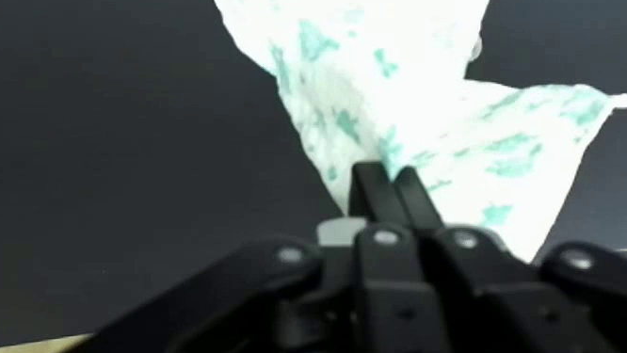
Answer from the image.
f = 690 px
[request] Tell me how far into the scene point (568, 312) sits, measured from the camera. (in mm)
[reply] It's roughly 103 millimeters from the lens.
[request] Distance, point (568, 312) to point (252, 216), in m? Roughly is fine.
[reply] 0.55 meters or so.
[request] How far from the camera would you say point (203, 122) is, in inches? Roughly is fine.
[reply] Roughly 23 inches.
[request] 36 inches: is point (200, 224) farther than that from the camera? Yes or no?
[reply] No.
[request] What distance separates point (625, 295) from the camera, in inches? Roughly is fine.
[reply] About 5 inches.
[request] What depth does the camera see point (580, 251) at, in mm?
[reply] 126 millimeters, roughly.
